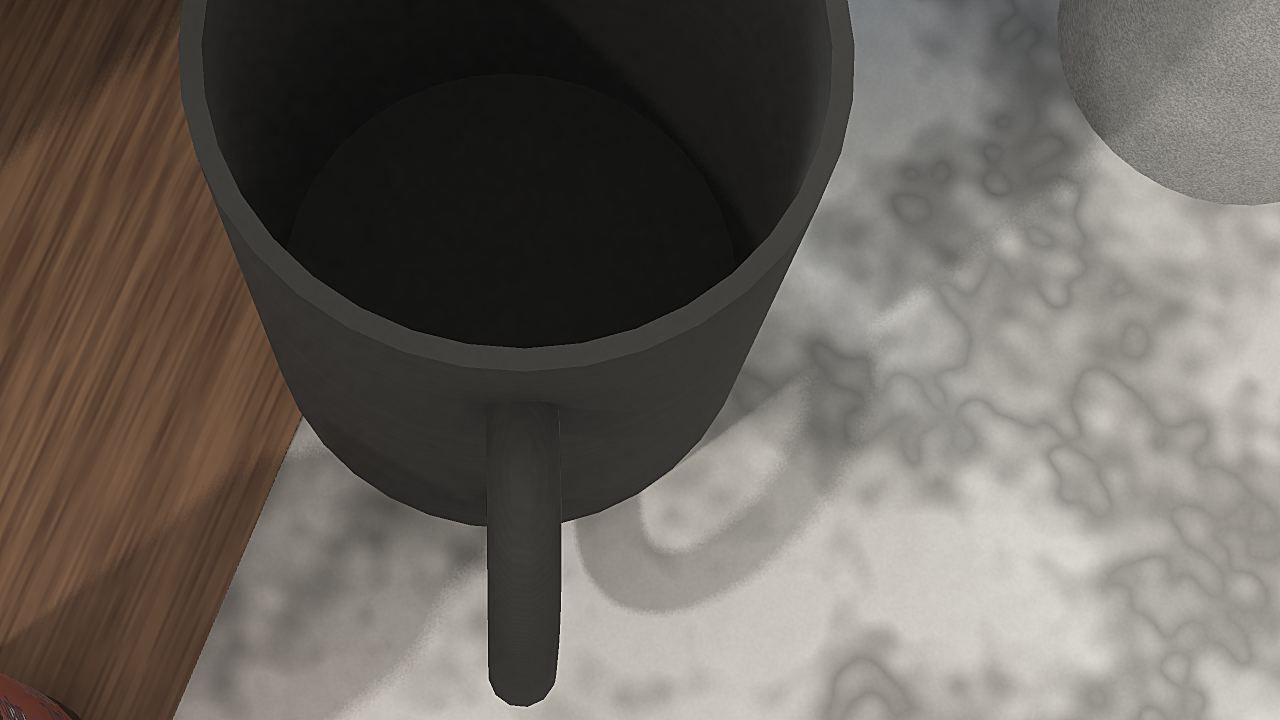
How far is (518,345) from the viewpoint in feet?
1.180

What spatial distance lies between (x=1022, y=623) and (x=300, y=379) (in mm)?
137

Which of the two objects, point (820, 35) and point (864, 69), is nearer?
point (820, 35)

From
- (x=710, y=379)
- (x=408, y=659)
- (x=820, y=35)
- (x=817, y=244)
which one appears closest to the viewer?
(x=820, y=35)

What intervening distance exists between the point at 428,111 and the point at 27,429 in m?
0.092

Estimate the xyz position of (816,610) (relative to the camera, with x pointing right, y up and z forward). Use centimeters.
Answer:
(3.1, -4.5, 35.6)

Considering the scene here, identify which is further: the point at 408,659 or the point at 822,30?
the point at 408,659

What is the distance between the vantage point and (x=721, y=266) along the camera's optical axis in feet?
1.203

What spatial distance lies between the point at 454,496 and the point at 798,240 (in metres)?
0.093

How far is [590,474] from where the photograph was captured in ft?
1.051

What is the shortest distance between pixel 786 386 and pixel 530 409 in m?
0.110

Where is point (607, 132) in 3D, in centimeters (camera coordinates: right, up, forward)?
(-0.6, 4.2, 37.2)

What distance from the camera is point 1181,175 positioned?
0.375 metres

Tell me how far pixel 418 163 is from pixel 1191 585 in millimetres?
161

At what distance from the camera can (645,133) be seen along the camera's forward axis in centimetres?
37.2

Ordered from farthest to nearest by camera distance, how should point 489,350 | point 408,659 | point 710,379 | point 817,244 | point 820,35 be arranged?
point 817,244, point 408,659, point 710,379, point 820,35, point 489,350

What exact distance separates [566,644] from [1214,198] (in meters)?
0.149

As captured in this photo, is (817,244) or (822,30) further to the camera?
(817,244)

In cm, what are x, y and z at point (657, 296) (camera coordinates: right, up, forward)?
(0.3, 1.2, 36.4)

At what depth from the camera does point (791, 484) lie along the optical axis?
0.362m

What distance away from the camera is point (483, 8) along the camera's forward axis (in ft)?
1.132

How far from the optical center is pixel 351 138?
0.368 metres

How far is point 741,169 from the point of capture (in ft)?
1.127
